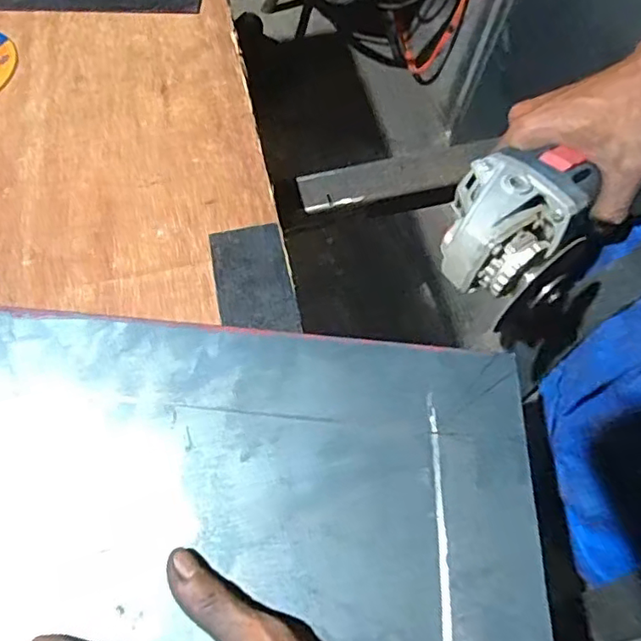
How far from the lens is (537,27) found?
1228mm

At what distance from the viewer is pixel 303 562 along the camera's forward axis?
0.317 metres

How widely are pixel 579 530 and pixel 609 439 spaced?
8.2 centimetres

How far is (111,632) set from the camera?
0.978 ft

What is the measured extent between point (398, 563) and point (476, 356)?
0.405 ft

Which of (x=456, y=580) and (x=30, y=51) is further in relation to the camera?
(x=30, y=51)

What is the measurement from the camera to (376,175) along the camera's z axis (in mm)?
501

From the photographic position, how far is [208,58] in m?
0.457

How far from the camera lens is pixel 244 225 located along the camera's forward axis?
396mm

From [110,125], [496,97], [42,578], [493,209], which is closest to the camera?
[42,578]

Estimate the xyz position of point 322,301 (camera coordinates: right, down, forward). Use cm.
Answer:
(-0.2, -5.8, 144.5)

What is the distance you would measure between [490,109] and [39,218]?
123.0 centimetres

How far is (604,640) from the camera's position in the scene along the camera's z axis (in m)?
0.467

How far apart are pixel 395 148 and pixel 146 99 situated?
1.418m

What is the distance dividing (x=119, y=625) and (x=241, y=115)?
34.6 centimetres

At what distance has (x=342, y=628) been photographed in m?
0.310

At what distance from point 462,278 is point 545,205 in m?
0.066

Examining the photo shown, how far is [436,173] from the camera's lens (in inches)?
19.67

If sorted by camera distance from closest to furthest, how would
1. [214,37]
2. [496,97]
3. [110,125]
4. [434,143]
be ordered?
[110,125] → [214,37] → [496,97] → [434,143]

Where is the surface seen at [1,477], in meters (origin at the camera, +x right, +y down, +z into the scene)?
(-0.183, 0.088, 0.322)

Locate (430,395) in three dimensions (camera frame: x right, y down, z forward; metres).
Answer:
(0.061, 0.040, 0.359)

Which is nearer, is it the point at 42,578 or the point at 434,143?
the point at 42,578
